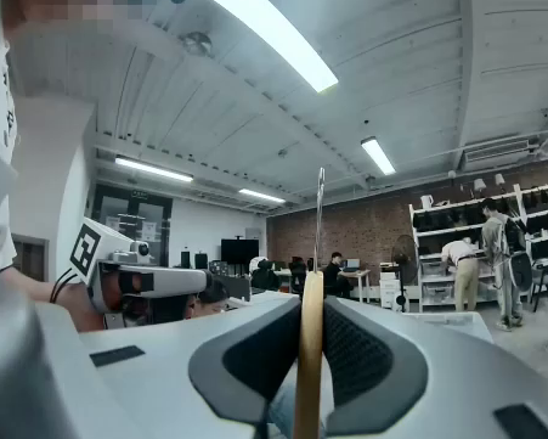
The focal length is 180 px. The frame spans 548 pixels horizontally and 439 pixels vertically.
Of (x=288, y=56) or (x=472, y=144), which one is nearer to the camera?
(x=288, y=56)

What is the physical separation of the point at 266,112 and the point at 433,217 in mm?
3194

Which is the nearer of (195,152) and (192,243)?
(195,152)

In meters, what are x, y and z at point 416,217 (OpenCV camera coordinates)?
(2.555, -0.016, 2.674)

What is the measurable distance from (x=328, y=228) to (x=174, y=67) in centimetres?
440.9

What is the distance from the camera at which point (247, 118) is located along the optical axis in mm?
2124

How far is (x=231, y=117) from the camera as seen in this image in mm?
2111

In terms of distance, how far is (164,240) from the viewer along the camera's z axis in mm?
4422

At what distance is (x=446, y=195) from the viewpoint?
8.739ft

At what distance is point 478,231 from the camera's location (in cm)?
187.6

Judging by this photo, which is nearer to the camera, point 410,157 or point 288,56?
point 288,56

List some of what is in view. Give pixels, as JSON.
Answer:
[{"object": "hanger", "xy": [306, 378]}]

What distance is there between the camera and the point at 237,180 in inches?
152.34

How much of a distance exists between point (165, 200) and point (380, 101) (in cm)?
499.6

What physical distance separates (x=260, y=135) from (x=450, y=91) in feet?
8.21

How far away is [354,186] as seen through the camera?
164.78 inches

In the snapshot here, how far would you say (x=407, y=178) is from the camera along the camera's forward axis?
129.03 inches

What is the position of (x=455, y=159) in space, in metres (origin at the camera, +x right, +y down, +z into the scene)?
(3.279, -1.099, 2.222)
